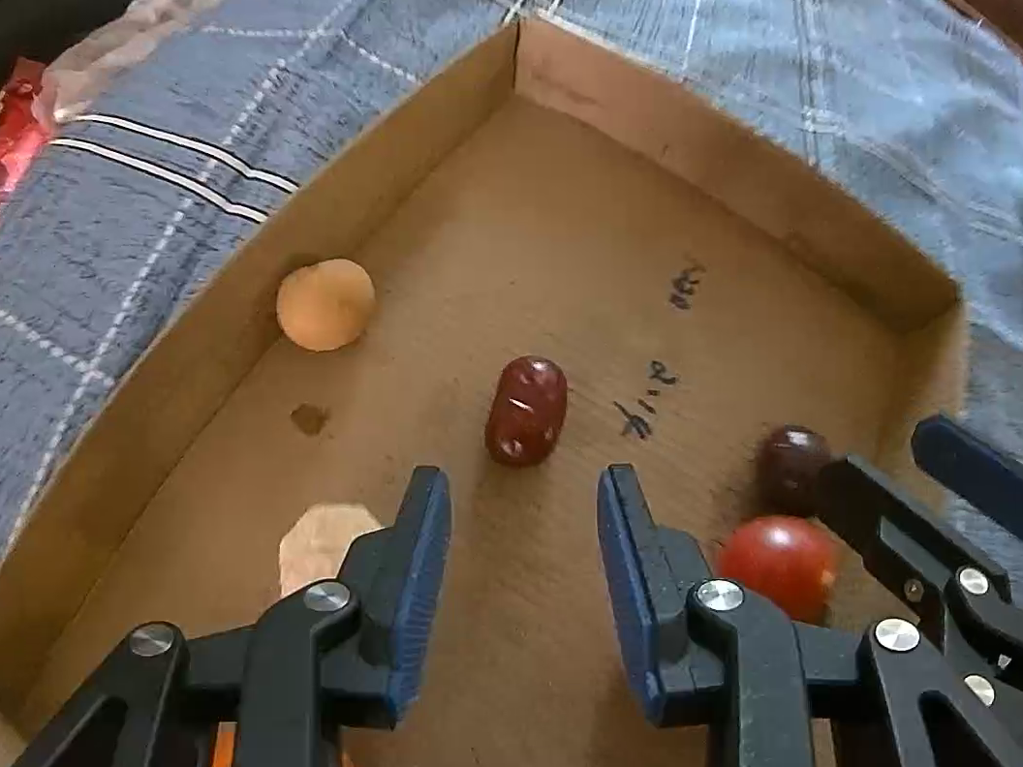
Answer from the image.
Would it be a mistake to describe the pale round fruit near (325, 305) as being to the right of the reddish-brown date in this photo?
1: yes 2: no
1
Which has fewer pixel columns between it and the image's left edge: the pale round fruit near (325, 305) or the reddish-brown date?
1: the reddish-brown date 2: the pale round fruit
2
